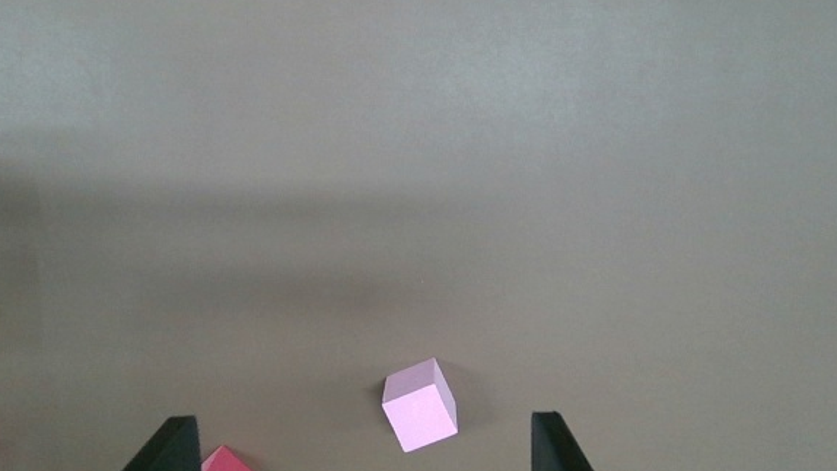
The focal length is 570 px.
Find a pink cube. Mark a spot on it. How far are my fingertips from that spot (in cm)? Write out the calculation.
Where the fingertips would meet: pixel (367, 420), depth ≈ 16.4 cm
Pink cube: pixel (419, 403), depth ≈ 57.3 cm
Forward = object depth - fingertip depth = 57.3 - 16.4 = 40.9 cm
Right of the fingertips ≈ 2.6 cm
Down from the fingertips ≈ 13.1 cm
Total distance = sqrt(forward^2 + right^2 + down^2) = sqrt(40.9^2 + 2.6^2 + 13.1^2) = 43.0 cm
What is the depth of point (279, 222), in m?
0.612
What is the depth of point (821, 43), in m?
0.556
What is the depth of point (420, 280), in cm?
61.6
